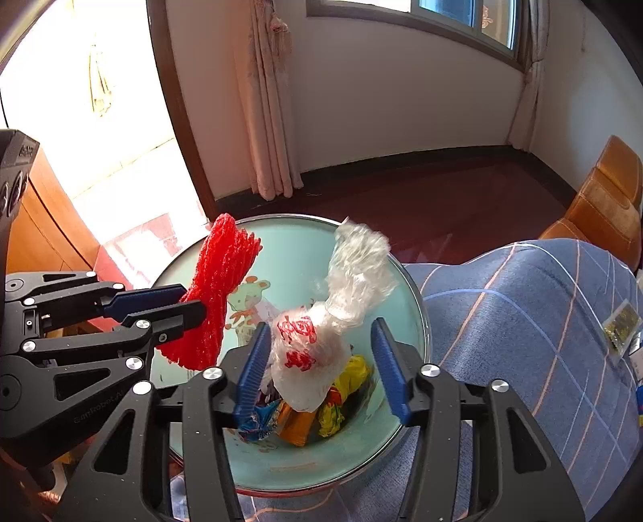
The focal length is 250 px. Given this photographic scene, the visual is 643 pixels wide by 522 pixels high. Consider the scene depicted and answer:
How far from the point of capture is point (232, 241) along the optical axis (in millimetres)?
165

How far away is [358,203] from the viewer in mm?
1171

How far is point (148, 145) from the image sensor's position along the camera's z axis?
1822 mm

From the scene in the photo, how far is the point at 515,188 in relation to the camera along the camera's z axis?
4.396ft

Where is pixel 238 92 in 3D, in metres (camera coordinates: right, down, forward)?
(-0.285, -0.615, 0.705)

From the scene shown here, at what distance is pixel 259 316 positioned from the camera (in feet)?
1.009

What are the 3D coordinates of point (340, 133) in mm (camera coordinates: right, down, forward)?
(106, -610, 1054)

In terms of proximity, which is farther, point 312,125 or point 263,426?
point 312,125

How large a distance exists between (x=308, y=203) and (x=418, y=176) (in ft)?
2.337

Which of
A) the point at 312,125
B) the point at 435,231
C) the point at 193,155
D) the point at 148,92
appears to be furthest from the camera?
the point at 148,92

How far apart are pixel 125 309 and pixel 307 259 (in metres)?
0.174

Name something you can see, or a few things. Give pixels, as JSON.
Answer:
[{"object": "white plastic bag", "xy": [309, 353]}]

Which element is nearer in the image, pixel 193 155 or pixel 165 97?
pixel 165 97

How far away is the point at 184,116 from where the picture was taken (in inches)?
27.55

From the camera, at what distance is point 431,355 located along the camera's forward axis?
13.7 centimetres

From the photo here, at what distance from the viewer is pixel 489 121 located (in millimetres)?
1303

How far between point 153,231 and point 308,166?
0.884 m

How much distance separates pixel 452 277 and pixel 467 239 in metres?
1.014
